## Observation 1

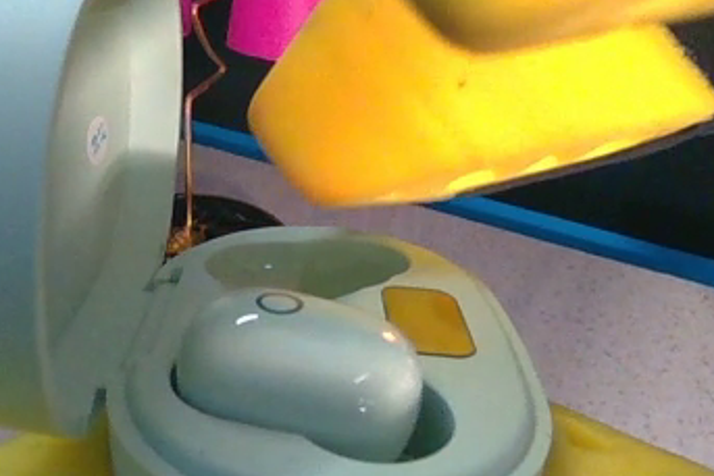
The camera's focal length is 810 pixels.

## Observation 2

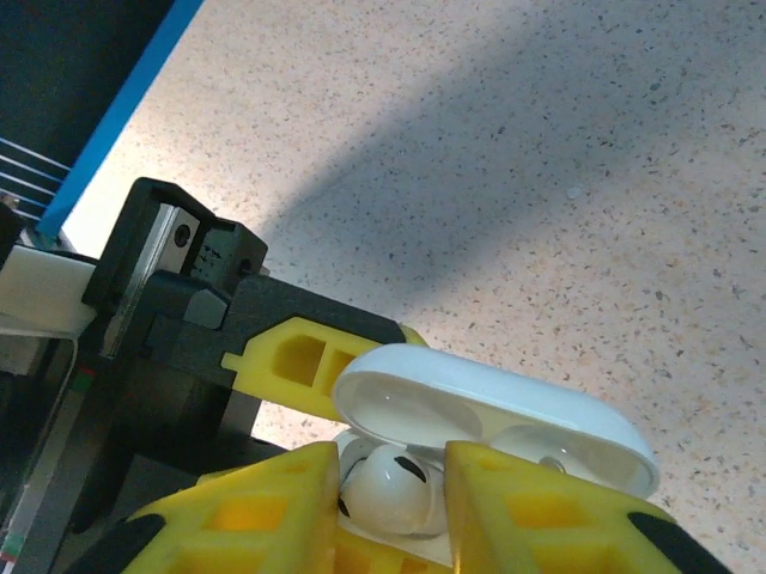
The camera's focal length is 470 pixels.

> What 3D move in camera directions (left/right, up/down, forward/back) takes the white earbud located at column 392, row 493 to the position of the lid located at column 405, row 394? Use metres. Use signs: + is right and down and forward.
(+0.003, -0.017, +0.005)
